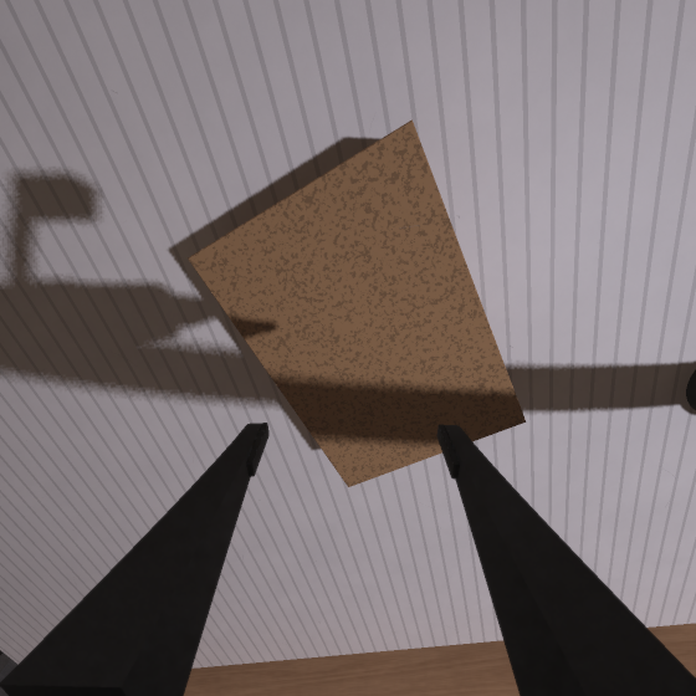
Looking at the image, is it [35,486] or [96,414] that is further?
[35,486]

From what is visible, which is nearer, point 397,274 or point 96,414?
point 397,274

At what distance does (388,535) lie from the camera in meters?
0.440

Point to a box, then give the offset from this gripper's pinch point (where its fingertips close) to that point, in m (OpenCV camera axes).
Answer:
(366, 312), offset (0.012, -0.059, 0.122)

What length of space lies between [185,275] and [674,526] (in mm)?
663

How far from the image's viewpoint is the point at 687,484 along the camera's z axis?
0.388 m

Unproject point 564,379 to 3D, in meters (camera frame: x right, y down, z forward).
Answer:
(0.228, 0.033, 0.336)

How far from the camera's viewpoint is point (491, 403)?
27.6 cm

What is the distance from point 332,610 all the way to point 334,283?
548mm

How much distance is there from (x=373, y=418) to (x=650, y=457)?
13.71 inches

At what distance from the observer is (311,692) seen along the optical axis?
0.533 m

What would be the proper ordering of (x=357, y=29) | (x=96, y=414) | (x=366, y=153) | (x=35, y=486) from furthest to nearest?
(x=35, y=486)
(x=96, y=414)
(x=357, y=29)
(x=366, y=153)

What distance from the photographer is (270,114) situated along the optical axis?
0.250m

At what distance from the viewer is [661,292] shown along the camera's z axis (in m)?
0.296

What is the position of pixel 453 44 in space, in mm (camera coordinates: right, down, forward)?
(76, -219, 230)

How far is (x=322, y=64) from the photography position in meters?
0.237

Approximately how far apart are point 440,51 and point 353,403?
0.903 feet

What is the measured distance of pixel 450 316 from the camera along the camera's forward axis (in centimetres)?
24.6
